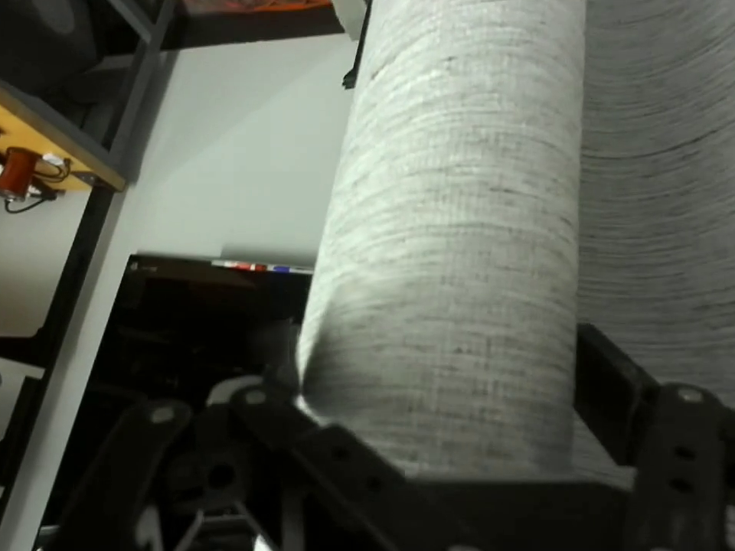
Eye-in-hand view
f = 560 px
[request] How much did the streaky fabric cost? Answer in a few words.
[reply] Can't tell from the photo.
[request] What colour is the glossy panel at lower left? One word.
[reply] Black
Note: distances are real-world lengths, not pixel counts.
[request] Checking: how far is point x=524, y=298 from point x=411, y=319? Reply in plain English.
[reply] The vector from point x=524, y=298 to point x=411, y=319 has a length of 28 mm.
[request] Give an estimate of the distance between the spot at x=456, y=184 and point x=345, y=448. Reply in plain English.
[reply] The spot at x=456, y=184 and point x=345, y=448 sit about 81 mm from each other.
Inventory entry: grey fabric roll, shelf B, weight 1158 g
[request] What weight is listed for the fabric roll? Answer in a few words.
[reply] 1158 g
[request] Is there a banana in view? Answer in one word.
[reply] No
[request] What is the depth value of the spot at x=456, y=184? Reply in plain English.
[reply] The depth of the spot at x=456, y=184 is 150 mm.
